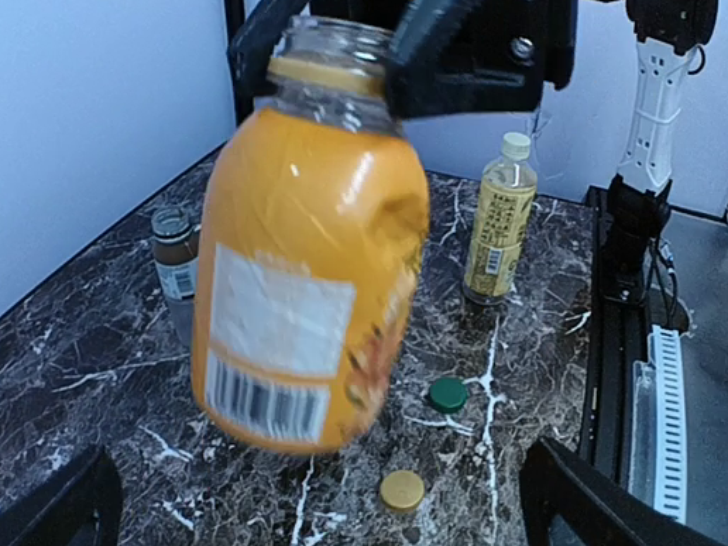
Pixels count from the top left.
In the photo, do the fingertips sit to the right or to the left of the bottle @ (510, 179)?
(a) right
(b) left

(b)

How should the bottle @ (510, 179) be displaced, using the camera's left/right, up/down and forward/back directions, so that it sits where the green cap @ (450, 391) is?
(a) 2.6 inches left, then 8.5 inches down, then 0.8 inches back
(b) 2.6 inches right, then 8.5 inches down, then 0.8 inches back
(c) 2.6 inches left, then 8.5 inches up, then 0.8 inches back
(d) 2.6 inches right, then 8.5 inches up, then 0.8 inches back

(a)

